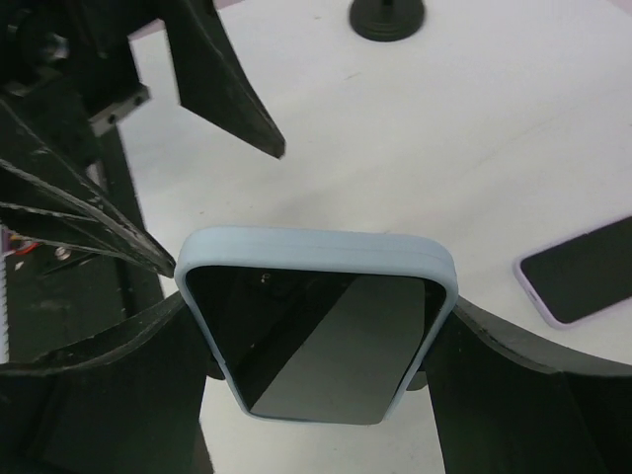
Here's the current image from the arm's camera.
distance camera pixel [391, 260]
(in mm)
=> 94 millimeters
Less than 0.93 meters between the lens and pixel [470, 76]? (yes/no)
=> yes
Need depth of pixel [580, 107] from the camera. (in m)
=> 0.459 meters
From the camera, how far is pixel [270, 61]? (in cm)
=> 54.1 centimeters
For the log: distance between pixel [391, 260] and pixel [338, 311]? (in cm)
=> 2.3 centimeters
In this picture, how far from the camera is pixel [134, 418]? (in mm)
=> 79 millimeters
